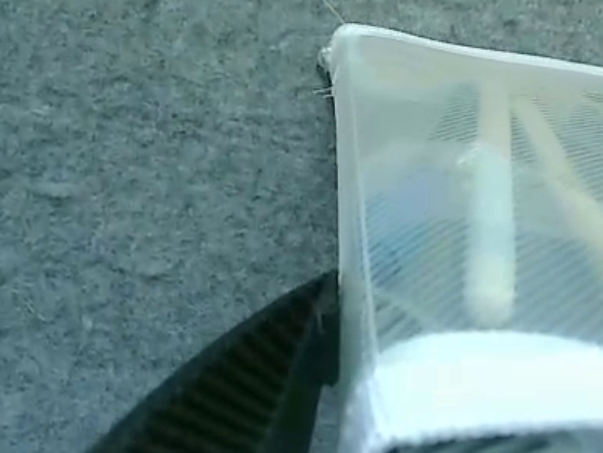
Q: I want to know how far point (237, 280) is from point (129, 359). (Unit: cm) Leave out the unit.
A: 5.2
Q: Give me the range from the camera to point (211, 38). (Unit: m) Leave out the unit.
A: 0.273
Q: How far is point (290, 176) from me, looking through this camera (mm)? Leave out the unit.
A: 276
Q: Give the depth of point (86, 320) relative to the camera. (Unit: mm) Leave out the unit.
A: 283
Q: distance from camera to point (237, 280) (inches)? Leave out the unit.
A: 11.0
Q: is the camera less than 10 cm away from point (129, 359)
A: no
